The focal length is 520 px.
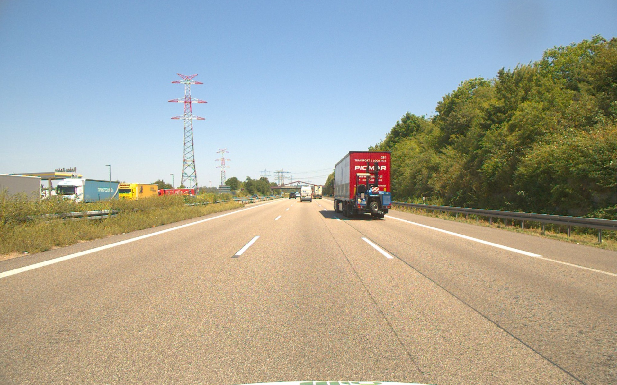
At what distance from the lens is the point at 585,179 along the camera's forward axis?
76.3ft

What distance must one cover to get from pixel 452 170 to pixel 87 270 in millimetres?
38665

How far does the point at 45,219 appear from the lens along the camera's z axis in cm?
1520

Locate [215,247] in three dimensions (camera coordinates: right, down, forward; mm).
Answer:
(-2743, 1559, 14502)

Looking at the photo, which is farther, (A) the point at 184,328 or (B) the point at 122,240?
(B) the point at 122,240

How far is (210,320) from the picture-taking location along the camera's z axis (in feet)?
20.4

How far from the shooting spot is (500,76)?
3981 cm

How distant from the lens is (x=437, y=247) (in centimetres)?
1485

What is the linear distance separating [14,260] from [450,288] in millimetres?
9338

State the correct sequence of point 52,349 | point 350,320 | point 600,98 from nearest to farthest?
point 52,349 < point 350,320 < point 600,98

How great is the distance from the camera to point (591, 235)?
1890 cm

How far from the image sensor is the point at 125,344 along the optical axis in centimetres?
519

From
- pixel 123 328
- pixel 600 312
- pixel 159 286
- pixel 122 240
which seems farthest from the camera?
pixel 122 240

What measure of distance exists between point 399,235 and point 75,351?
15215 mm

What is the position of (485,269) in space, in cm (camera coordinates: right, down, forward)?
(358, 159, 1081)

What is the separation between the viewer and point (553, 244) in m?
15.9

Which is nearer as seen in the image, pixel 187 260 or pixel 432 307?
pixel 432 307

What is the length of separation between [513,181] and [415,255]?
62.5 feet

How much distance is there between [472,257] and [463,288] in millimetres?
4369

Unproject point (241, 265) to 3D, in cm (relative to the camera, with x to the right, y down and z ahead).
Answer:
(-151, 152, 1089)

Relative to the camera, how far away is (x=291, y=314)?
658cm

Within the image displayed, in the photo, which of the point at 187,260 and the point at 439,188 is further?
the point at 439,188

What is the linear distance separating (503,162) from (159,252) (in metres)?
26.0
